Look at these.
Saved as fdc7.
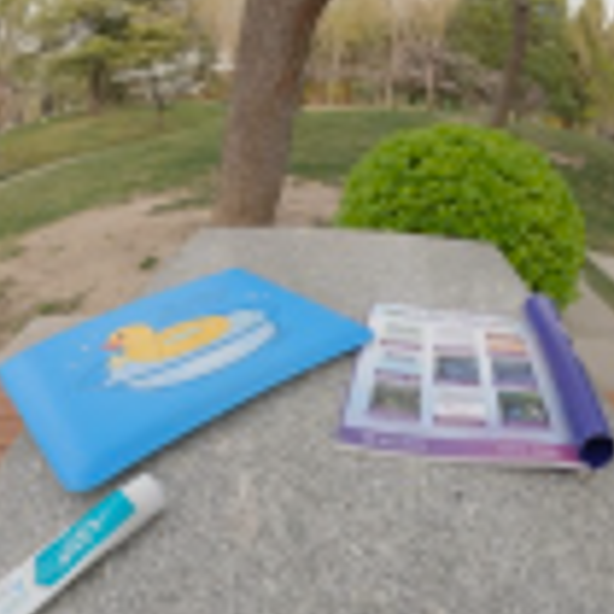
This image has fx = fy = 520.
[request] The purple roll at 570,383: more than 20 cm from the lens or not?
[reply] yes
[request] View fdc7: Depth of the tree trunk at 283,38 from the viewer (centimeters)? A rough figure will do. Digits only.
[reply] 244
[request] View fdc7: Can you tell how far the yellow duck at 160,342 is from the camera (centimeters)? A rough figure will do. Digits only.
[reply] 50
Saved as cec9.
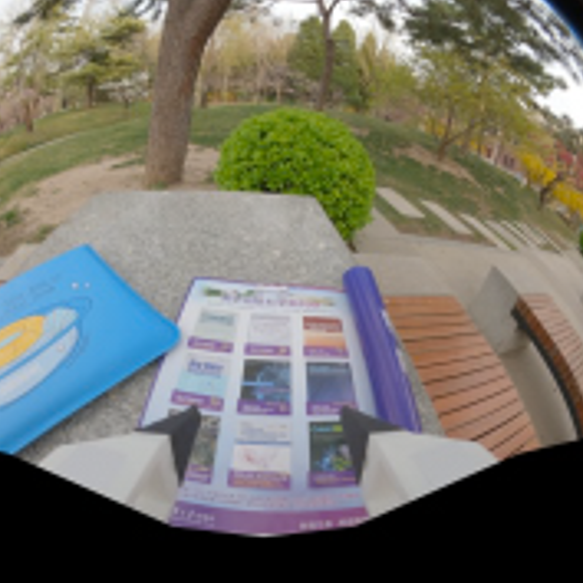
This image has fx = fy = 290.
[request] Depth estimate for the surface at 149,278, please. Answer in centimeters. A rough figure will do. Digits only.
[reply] 36
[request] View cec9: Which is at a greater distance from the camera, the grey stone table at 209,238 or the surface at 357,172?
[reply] surface at 357,172
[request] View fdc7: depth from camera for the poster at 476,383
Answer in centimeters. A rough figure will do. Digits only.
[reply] 48
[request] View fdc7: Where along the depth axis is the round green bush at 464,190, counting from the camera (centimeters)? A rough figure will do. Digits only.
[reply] 173
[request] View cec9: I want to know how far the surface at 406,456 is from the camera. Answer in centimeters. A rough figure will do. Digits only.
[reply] 8
